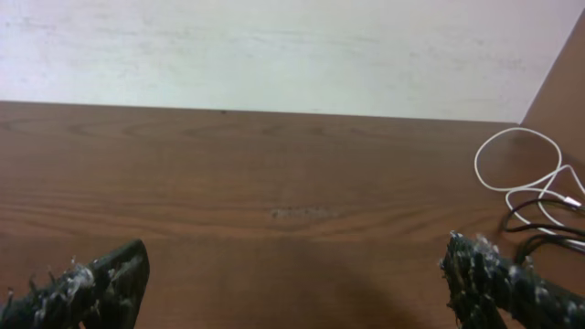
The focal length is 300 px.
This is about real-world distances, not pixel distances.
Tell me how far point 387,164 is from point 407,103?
215 mm

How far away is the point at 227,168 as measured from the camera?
427 millimetres

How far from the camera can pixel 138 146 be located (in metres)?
0.462

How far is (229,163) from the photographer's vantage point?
44.1 centimetres

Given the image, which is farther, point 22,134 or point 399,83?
point 399,83

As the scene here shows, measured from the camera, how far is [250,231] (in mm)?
327

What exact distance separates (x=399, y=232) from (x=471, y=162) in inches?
9.52

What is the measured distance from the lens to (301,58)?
0.557m

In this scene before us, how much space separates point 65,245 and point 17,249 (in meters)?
0.042

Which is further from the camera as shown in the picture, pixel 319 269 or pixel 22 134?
pixel 22 134

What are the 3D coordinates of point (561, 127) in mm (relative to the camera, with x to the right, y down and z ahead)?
(521, -68, 563)

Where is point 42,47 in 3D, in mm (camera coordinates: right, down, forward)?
(-445, -208, 529)

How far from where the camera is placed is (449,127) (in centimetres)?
60.2

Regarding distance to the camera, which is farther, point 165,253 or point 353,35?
point 353,35

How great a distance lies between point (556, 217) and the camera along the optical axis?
1.242ft

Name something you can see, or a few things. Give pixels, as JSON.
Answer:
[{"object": "white cable", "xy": [512, 169]}, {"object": "black cable", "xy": [539, 224]}]

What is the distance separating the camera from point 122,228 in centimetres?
31.9

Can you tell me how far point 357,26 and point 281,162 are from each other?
29.2cm
